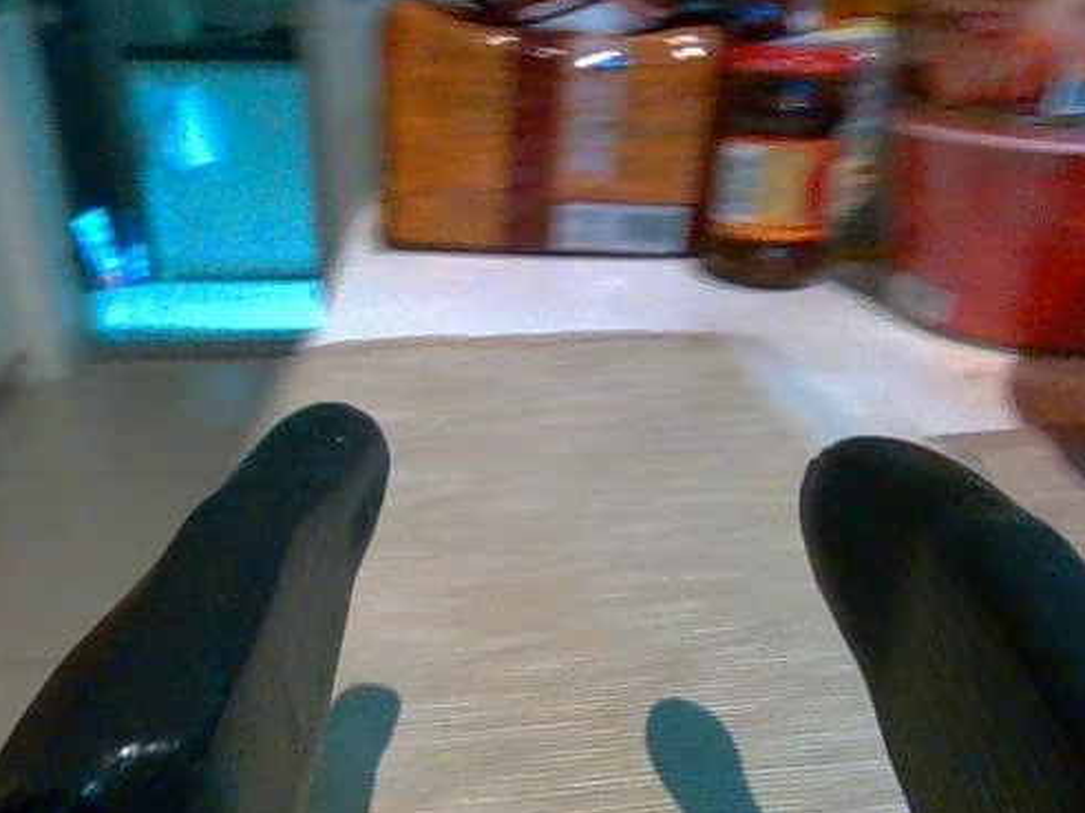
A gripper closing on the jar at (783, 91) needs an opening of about 5.6cm.
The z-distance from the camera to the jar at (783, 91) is 38.9cm.
